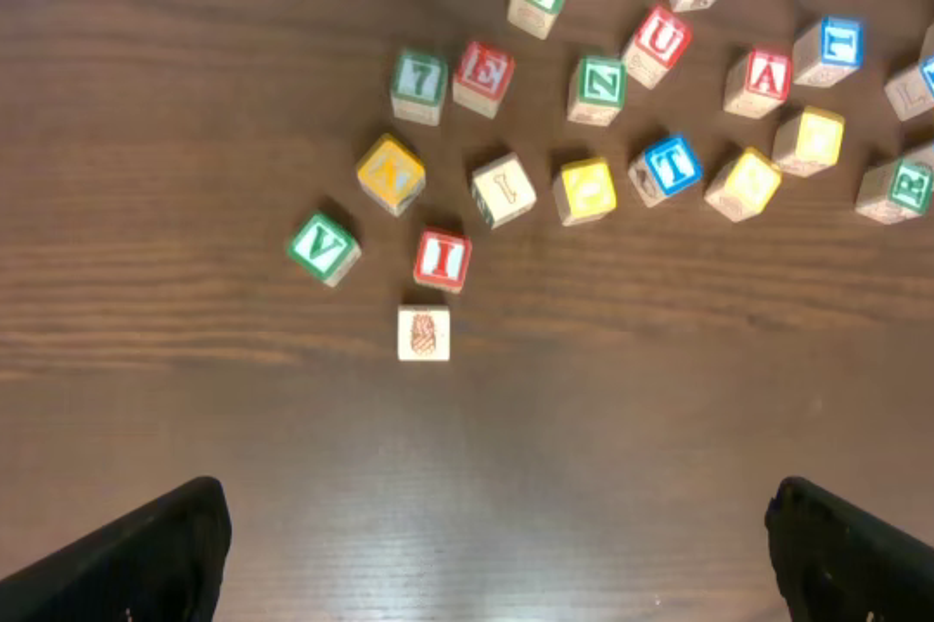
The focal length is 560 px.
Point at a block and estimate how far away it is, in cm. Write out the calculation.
Pixel: (741, 190)
Edges: (723, 170), (767, 203)
Span in pixels = √((767 − 723)² + (203 − 170)²) = 55 px
True span ≈ 3.6 cm
Distance from the camera = focal length × true span ÷ span in pixels = 560 × 3.6 ÷ 55 = 36.7 cm
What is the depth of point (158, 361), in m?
0.345
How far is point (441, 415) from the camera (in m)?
0.362
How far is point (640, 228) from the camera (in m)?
0.384
